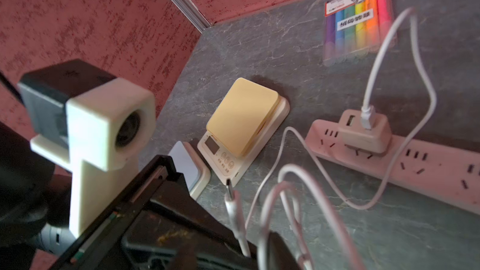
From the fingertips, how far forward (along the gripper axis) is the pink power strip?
3.7 inches

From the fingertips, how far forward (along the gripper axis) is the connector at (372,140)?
4.4 inches

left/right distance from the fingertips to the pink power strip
right: 7.5 inches

